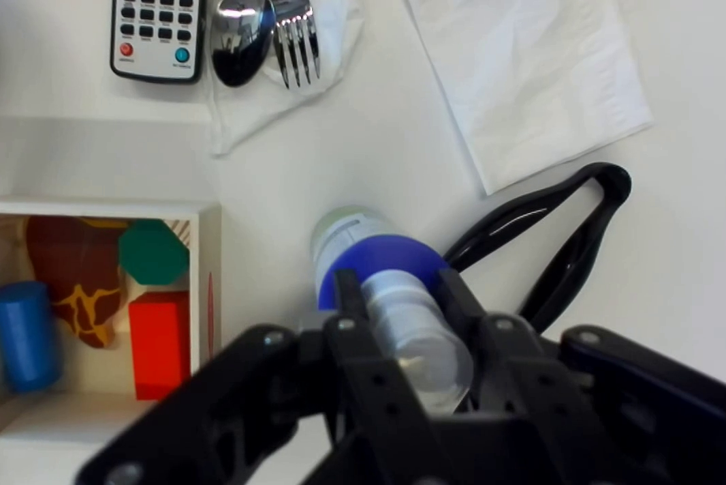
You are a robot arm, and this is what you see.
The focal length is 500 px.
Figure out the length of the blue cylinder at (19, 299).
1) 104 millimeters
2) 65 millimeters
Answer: 2
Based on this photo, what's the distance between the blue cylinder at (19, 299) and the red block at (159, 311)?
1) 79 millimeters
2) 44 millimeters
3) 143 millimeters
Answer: 1
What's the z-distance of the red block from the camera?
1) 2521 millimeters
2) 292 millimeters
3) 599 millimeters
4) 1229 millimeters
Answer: 2
